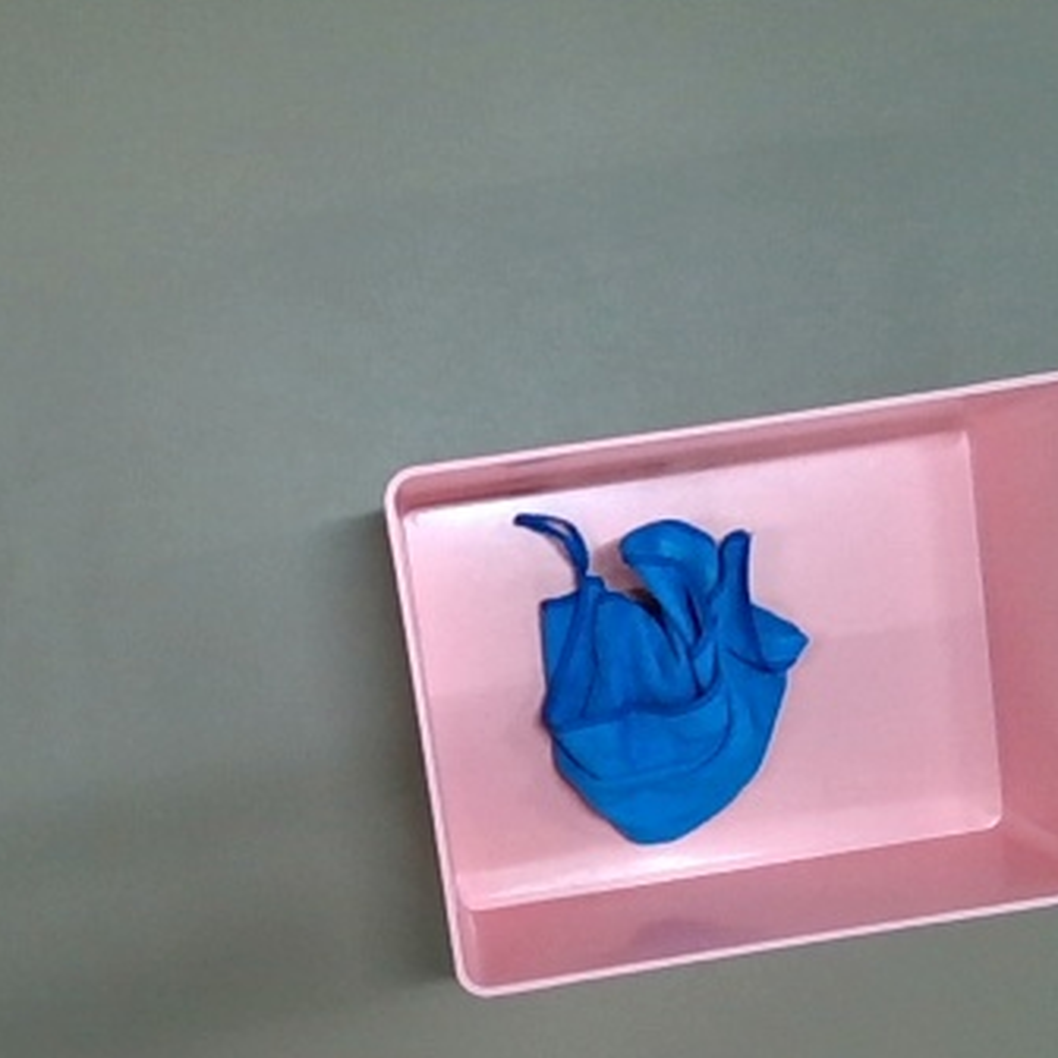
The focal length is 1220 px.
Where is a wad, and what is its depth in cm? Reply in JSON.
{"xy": [662, 710], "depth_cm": 62.2}
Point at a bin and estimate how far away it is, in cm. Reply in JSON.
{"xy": [949, 662], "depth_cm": 64.5}
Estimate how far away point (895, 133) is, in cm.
61.0
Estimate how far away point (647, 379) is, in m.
0.623
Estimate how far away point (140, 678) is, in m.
0.635
